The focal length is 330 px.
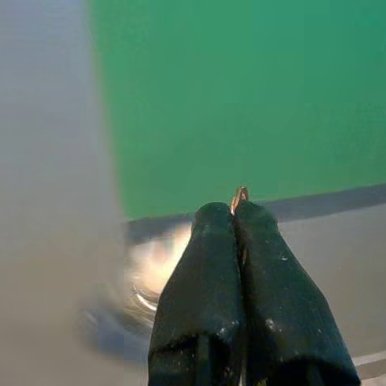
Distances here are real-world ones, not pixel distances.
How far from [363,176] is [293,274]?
0.375 meters

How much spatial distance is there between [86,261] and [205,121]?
0.701ft

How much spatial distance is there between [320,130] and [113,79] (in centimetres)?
20.9

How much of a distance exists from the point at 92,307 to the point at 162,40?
33.5cm

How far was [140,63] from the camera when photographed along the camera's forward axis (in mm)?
258

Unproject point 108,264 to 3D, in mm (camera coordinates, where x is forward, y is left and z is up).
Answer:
(390, 99, -85)

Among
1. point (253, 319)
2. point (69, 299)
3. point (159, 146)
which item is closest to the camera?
point (253, 319)

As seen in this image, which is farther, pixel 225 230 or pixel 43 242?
pixel 43 242

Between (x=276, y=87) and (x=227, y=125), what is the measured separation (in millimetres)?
56

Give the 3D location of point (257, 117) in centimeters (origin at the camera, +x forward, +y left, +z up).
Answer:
(30.8, -6.1, 7.1)

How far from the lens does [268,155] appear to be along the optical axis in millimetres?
334

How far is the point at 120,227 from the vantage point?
361 millimetres

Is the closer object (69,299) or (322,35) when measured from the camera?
(322,35)

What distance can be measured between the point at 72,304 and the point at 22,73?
0.928ft

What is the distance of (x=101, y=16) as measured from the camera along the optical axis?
23.8cm

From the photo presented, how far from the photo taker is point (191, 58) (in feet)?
0.868

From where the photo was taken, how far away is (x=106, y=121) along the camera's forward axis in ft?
0.937

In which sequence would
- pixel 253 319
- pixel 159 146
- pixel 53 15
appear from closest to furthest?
pixel 253 319 → pixel 53 15 → pixel 159 146

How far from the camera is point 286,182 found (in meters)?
0.362

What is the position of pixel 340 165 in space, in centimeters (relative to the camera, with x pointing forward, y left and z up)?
(36.7, -16.7, 3.2)

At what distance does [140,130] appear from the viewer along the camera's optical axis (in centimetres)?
28.8

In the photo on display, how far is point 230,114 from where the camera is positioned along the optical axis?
0.299 metres

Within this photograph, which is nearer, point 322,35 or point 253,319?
point 253,319
